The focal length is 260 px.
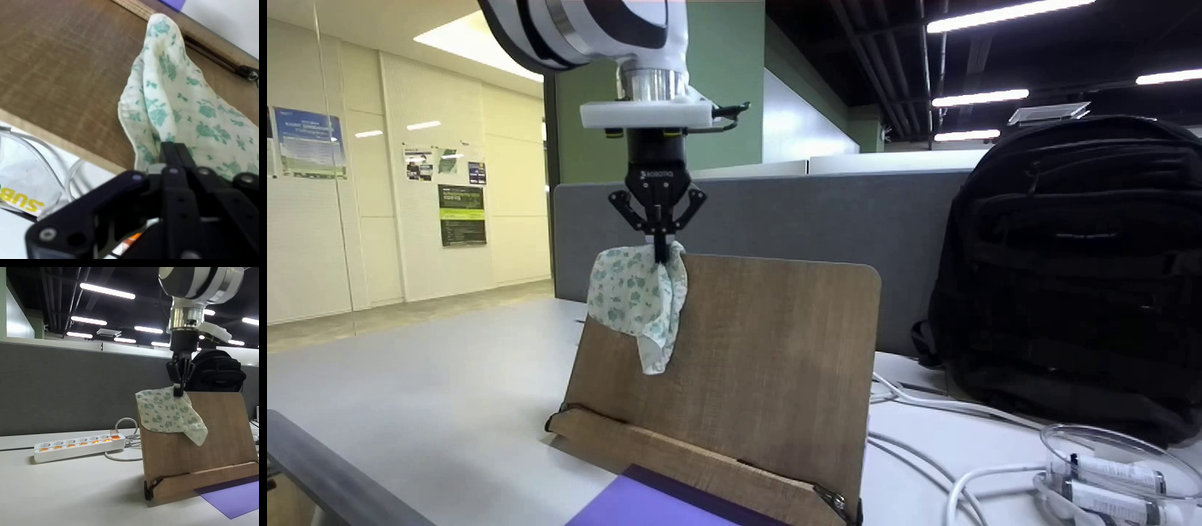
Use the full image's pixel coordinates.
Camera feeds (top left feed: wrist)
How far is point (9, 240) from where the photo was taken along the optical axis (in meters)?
0.518

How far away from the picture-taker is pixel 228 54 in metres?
0.335

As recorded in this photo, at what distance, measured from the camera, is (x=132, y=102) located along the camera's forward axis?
18.5cm

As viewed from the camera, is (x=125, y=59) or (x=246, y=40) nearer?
(x=125, y=59)

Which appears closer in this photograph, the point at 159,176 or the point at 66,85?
the point at 159,176

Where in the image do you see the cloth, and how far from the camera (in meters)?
(208, 122), 0.200 meters

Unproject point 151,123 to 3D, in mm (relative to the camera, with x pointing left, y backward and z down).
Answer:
(-15, -178, -4)

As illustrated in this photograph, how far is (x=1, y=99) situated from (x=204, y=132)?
0.446ft

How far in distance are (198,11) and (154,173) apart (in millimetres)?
299

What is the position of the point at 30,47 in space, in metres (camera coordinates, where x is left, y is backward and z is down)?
(0.074, -0.197, -0.062)

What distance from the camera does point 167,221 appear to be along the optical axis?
8.5 centimetres

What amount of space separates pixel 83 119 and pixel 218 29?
278 mm

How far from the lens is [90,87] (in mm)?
198

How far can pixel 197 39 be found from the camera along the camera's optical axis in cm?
32.6

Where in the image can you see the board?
(57, 79)

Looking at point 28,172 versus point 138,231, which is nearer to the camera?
point 138,231

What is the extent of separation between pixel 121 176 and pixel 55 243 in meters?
0.044

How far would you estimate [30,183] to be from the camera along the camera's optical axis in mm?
455

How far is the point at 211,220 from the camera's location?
3.86 inches
